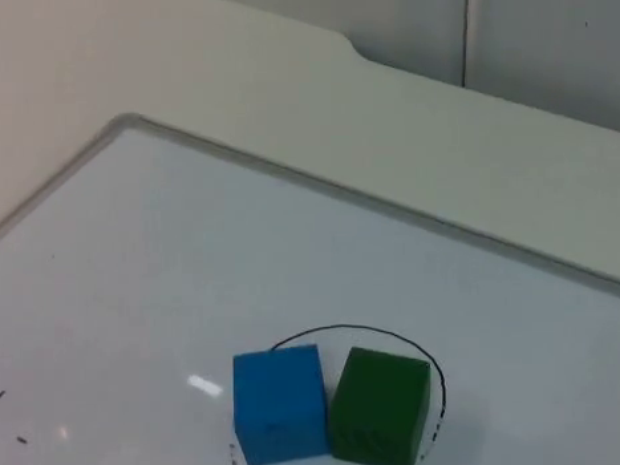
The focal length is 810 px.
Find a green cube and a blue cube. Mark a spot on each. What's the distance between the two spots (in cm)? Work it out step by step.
Green cube: pixel (381, 401), depth ≈ 45.3 cm
Blue cube: pixel (278, 385), depth ≈ 46.0 cm
Offset in the image plane ≈ 5.9 cm
Depth offset = 46.0 - 45.3 = 0.7 cm
Straight-line distance = sqrt(offset in the image plane^2 + depth offset^2) = sqrt(5.9^2 + 0.7^2) = 5.9 cm
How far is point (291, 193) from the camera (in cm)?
63.6
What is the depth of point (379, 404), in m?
0.451
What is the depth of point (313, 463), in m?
0.483
